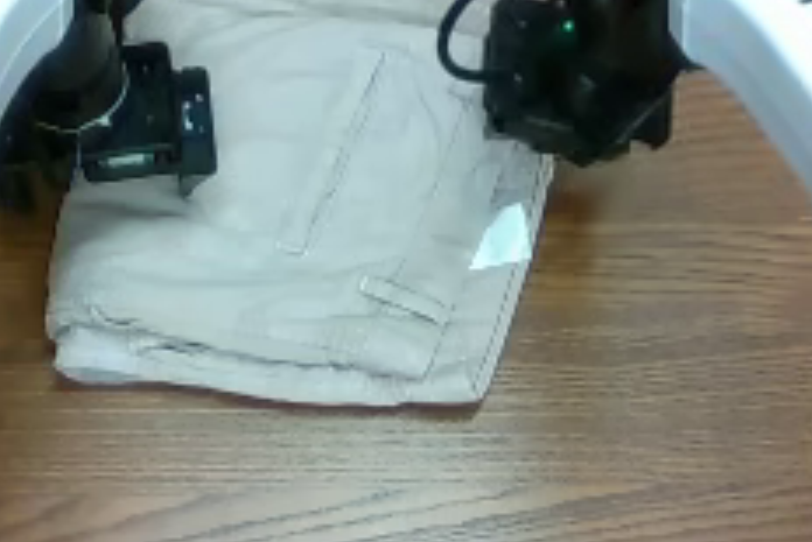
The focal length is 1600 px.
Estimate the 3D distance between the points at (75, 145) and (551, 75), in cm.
24.4
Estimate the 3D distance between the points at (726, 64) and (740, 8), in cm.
3.0
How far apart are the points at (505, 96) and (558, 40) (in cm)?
3.9
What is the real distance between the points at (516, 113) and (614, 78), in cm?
5.7
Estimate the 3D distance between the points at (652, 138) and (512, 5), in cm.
10.1
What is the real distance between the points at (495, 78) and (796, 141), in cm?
24.1
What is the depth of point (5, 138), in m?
0.825
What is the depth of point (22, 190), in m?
0.905
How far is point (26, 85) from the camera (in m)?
0.768
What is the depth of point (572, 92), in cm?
80.7
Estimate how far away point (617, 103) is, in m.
0.806
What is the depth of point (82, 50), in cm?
74.7
